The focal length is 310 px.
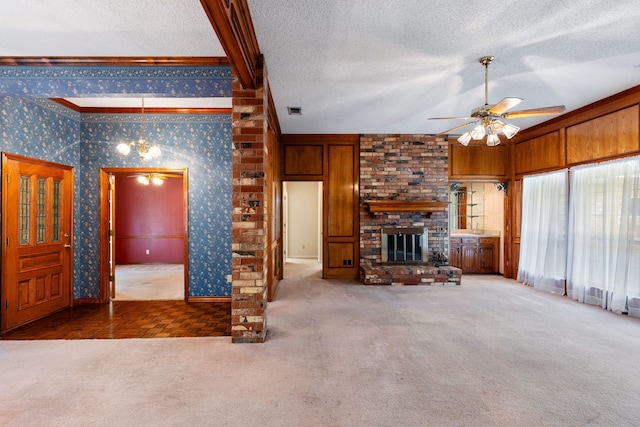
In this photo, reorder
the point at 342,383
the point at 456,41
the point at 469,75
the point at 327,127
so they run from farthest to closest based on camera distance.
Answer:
1. the point at 327,127
2. the point at 469,75
3. the point at 456,41
4. the point at 342,383

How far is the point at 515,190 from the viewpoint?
19.7 feet

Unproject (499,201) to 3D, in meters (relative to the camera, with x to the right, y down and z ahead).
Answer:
(3.80, -0.25, 6.48)

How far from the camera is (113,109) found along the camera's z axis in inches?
173

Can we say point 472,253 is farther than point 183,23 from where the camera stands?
Yes

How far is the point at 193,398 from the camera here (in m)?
2.11

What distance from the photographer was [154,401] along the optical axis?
81.7 inches

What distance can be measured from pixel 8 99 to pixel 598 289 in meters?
7.76

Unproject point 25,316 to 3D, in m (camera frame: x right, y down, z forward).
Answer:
(-3.42, 1.20, 3.56)

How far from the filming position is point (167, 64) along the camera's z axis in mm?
3057

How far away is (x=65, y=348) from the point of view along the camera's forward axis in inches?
113

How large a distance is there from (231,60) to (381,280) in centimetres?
429

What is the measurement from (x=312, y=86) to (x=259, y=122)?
3.58ft

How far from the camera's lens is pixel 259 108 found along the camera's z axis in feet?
9.87

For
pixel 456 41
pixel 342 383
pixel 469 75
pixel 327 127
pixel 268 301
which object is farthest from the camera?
pixel 327 127

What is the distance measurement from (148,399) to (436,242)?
529cm

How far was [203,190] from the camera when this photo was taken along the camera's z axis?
449 cm

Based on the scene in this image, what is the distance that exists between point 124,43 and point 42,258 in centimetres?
289

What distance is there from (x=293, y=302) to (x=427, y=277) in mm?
2551

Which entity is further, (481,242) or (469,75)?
(481,242)

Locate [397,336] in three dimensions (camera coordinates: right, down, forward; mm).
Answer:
(792, 1257, 3129)

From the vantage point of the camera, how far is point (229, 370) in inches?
96.8

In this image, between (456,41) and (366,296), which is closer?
(456,41)
